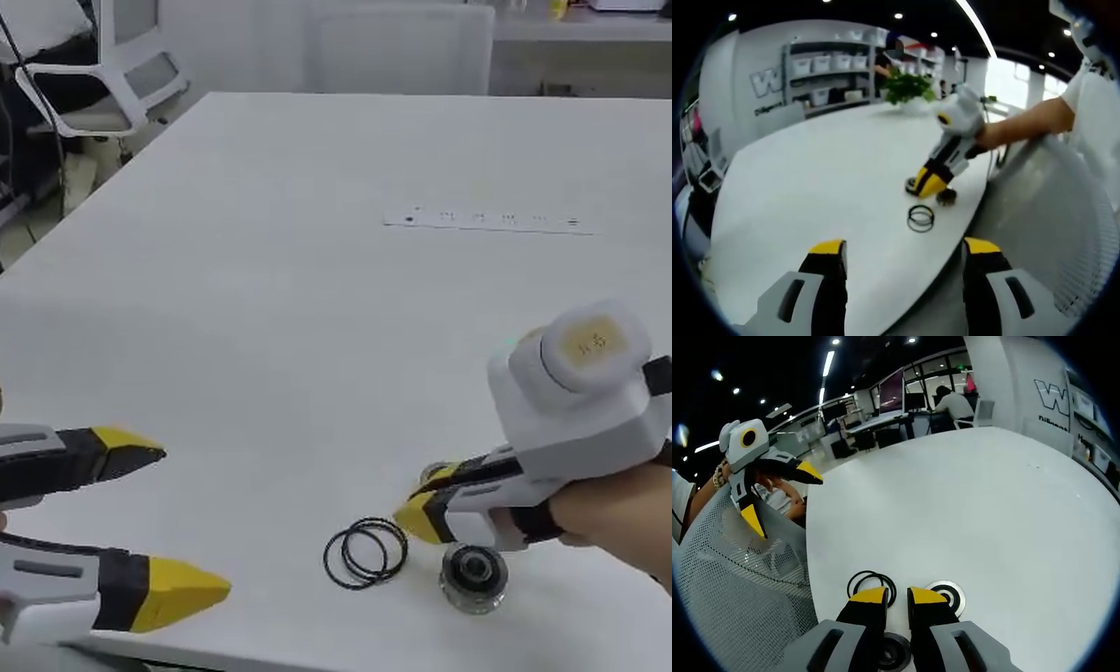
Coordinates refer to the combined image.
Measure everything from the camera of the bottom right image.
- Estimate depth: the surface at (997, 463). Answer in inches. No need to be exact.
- Approximately 12 inches.
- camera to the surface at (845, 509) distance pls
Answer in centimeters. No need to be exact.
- Approximately 27 centimeters.
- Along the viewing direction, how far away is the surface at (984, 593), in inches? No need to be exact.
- Approximately 5 inches.
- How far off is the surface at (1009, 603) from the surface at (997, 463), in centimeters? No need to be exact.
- Approximately 34 centimeters.
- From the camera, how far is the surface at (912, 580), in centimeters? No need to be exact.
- Approximately 15 centimeters.
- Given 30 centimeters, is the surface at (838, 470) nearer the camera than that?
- No.
